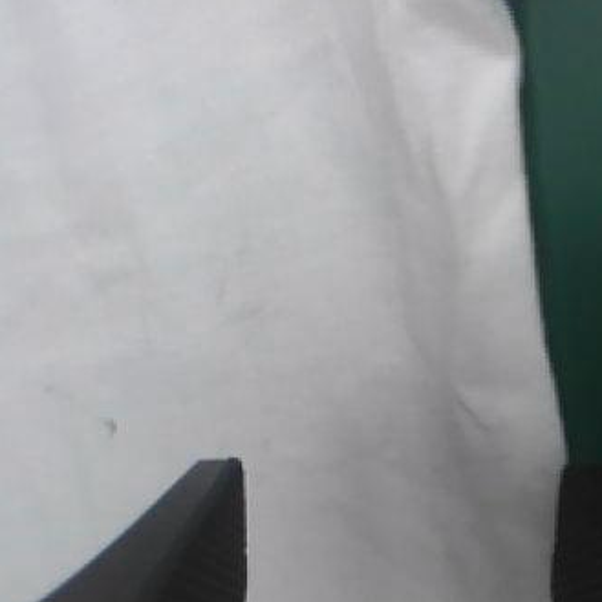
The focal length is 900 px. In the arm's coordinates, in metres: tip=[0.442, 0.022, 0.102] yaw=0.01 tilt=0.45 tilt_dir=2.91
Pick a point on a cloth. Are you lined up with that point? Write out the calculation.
Cloth: pixel (165, 185)
Where the gripper would land: (450, 471)
Offset right in the image ≈ -0.057 m
Offset up in the image ≈ 0.040 m
Image right, in the arm's axes = (cos(yaw), sin(yaw)) = (cos(0.01), sin(0.01)) = (1.000, 0.010)
Image up, in the arm's axes = (-sin(yaw), cos(yaw)) = (-0.010, 1.000)
Move = offset right * image right + offset up * image up = -0.057 * (1.000, 0.010) + 0.040 * (-0.010, 1.000) = (-0.057, 0.039) m
New position = tip + move = (0.442, 0.022) + (-0.057, 0.039) = (0.385, 0.061) m
Length of the move = sqrt((-0.057)^2 + 0.039^2) = 0.069 m
Lined up (within 0.02 m)? 0.069 >= 0.02, so no
